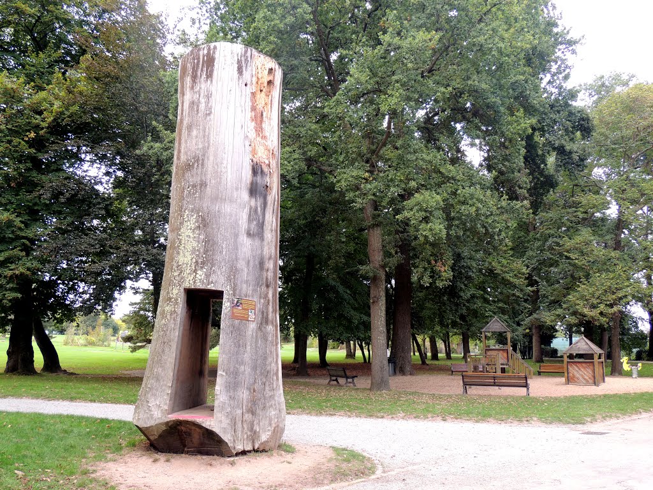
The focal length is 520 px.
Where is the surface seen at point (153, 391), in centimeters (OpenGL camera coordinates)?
(-242, -205, -727)

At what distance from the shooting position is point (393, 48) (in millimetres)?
15562

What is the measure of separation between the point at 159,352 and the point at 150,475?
1.64m

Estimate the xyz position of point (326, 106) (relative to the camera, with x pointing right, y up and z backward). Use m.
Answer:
(-0.01, 4.35, -16.39)

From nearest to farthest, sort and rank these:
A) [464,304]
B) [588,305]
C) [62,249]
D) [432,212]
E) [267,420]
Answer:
1. [267,420]
2. [432,212]
3. [62,249]
4. [588,305]
5. [464,304]

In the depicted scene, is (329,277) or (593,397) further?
(329,277)

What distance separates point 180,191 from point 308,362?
3450 cm

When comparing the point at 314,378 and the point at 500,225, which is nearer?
the point at 500,225

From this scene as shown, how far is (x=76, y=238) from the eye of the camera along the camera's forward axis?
61.4 feet

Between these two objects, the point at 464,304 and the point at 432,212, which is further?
the point at 464,304

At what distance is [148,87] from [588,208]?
70.0 ft

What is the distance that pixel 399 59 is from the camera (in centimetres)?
1503

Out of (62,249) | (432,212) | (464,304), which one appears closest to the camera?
(432,212)

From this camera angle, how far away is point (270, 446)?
24.9 feet

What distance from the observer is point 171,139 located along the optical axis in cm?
1736

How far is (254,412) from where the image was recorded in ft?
24.3

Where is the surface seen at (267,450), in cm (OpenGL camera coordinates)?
(-86, -299, -755)

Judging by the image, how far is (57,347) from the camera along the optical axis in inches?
2510

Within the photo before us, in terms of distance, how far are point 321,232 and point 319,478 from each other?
55.8 ft

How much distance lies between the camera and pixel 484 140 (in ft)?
61.2

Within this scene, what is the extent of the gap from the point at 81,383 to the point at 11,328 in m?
6.65

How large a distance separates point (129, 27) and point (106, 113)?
3.68 metres

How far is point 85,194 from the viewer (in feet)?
65.7
